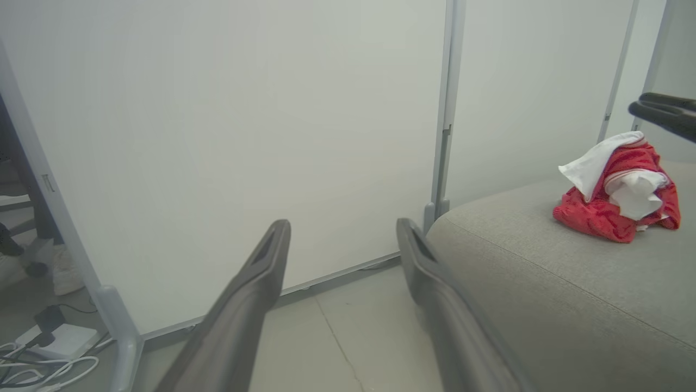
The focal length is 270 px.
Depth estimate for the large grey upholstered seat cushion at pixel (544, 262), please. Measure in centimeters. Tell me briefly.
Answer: That's 41.1 centimetres.
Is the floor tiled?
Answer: Yes, it is tiled.
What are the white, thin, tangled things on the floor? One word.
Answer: Cables
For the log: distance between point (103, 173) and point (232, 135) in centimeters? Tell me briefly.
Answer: Estimated: 24.9 centimetres.
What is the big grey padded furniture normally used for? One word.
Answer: Sitting
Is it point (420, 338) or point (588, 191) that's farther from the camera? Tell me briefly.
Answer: Point (420, 338) is more distant.
